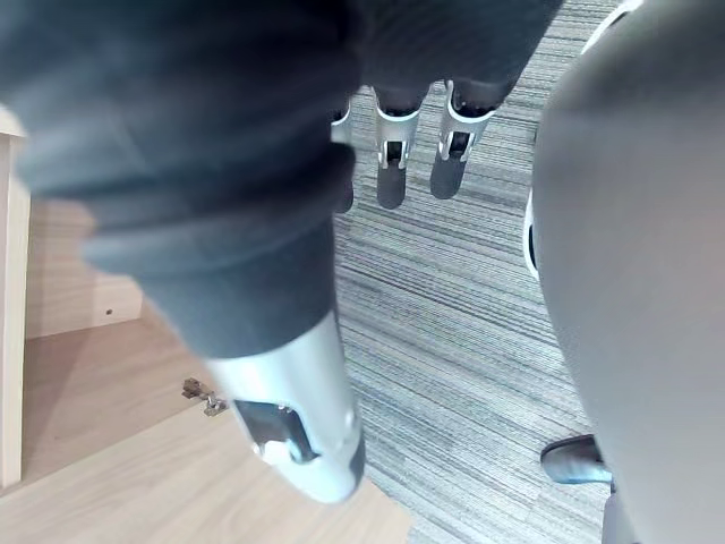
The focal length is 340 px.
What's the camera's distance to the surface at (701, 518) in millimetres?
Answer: 76 millimeters
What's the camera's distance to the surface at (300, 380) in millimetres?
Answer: 64 millimeters
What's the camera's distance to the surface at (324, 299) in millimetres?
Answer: 63 millimeters
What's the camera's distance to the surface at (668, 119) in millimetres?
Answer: 81 millimeters
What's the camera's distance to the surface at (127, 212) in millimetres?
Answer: 47 millimeters
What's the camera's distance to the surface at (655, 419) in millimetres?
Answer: 86 millimeters
